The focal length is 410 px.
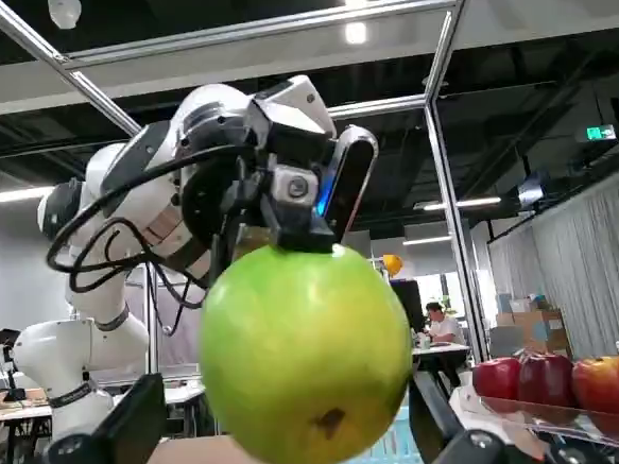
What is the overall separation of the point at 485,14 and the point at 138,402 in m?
2.920

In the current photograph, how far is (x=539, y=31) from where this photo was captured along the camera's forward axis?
2396mm

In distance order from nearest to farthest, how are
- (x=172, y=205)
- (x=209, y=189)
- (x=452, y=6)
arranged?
1. (x=209, y=189)
2. (x=172, y=205)
3. (x=452, y=6)

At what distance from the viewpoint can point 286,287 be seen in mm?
124

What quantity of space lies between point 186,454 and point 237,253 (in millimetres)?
817

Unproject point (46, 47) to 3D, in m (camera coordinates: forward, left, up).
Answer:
(1.087, 0.701, 0.493)

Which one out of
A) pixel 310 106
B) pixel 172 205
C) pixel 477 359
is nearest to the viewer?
pixel 310 106

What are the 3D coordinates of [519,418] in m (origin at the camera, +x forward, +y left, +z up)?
(0.499, -0.257, -0.229)

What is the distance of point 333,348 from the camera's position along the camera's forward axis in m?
0.113

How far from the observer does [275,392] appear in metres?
0.111

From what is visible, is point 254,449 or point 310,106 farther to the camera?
point 310,106

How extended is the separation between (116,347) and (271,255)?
858 mm

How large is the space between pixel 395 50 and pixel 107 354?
2328mm

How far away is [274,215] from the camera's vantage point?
148mm

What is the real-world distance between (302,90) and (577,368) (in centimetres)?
45.7

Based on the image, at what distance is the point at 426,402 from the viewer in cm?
11.5

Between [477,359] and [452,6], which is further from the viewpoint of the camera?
[477,359]

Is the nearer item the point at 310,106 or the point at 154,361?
the point at 310,106

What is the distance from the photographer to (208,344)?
0.409 feet

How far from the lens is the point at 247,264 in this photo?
136mm

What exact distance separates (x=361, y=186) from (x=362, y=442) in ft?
0.563

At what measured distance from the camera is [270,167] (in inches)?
6.95

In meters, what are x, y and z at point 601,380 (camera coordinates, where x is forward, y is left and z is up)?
(0.442, -0.317, -0.162)
